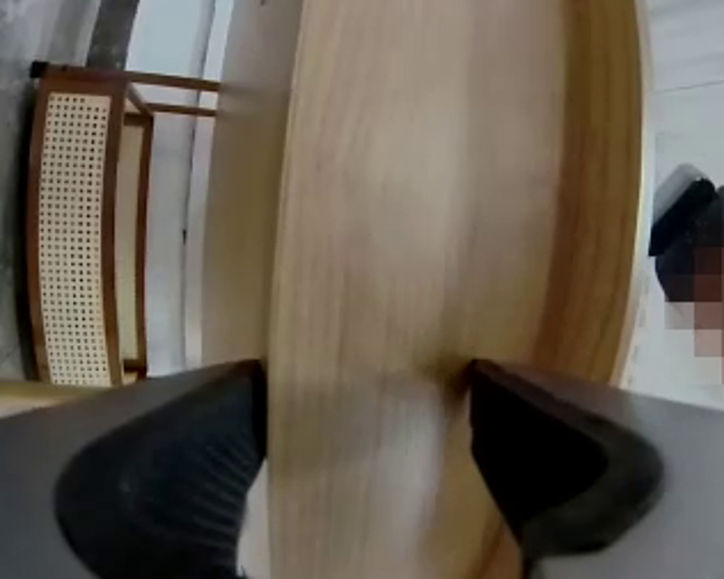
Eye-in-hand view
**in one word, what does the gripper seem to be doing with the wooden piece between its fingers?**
grasping

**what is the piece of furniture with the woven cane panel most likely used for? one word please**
sitting

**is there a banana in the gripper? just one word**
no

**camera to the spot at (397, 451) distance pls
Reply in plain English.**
About 9.7 cm from the camera.

